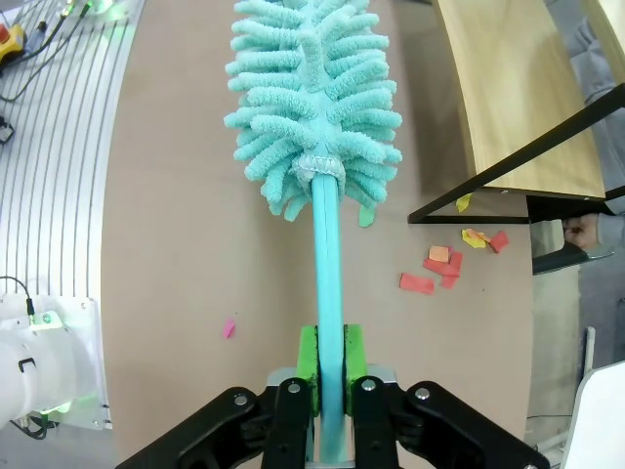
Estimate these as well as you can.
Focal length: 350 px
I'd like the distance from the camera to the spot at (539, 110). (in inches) 12.0 inches
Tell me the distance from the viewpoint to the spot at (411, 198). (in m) 0.444 metres
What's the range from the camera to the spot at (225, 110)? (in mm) 434 millimetres
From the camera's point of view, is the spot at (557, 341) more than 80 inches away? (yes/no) no
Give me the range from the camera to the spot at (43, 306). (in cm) 49.1 centimetres
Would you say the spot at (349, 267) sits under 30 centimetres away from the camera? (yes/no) no
